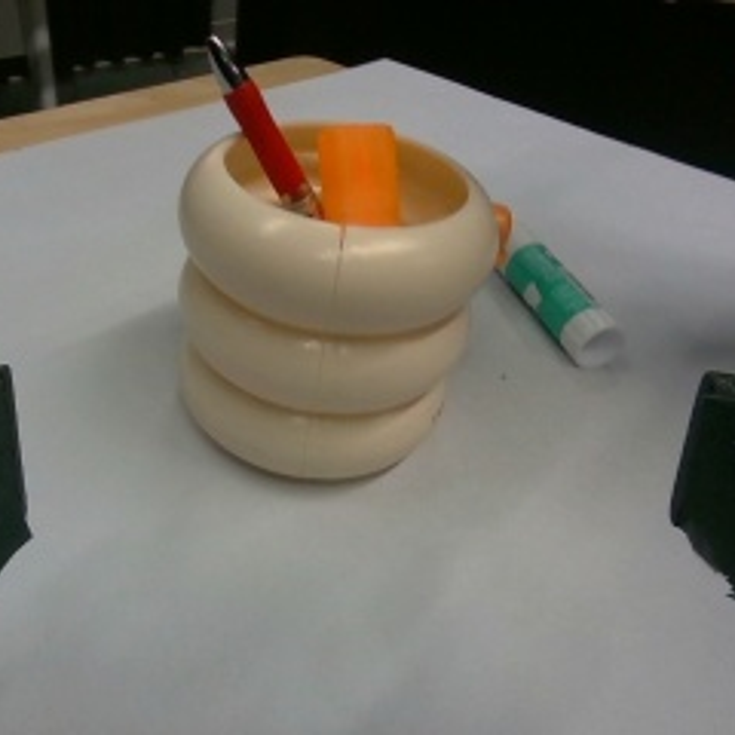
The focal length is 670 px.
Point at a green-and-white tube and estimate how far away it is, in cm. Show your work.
Pixel: (555, 289)
Edge pixels: (540, 321), (582, 285)
Size in the image = sqrt((582 - 540)^2 + (321 - 285)^2) = 55 px
True size ≈ 2.5 cm
Distance = focal length * true size / size in the image = 670 * 2.5 / 55 = 30.5 cm
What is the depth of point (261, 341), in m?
0.203
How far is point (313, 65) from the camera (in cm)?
67.8
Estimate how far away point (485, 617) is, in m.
0.207
